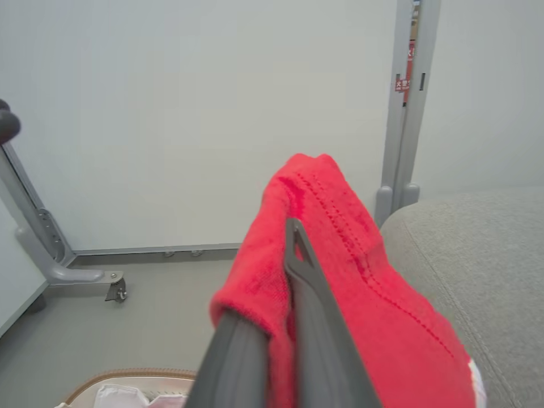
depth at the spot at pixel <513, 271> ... 11.2 inches
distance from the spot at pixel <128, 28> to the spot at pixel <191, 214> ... 18.0 inches
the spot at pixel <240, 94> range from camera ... 24.5 inches
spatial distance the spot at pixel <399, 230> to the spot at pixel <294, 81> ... 15.2 inches
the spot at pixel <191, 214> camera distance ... 31.0 inches
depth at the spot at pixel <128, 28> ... 22.1 inches
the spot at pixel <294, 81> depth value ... 23.9 inches
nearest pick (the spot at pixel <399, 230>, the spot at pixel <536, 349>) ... the spot at pixel <536, 349>
